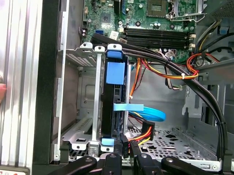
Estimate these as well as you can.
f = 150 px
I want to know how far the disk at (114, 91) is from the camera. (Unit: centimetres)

18 cm, roughly.

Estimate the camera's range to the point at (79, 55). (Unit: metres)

Approximately 0.20 m.

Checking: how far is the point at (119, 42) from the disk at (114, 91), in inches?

Around 4 in, point to point.

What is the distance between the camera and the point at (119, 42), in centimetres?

About 24 cm.

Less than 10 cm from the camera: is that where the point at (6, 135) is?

no

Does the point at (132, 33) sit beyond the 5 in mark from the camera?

yes

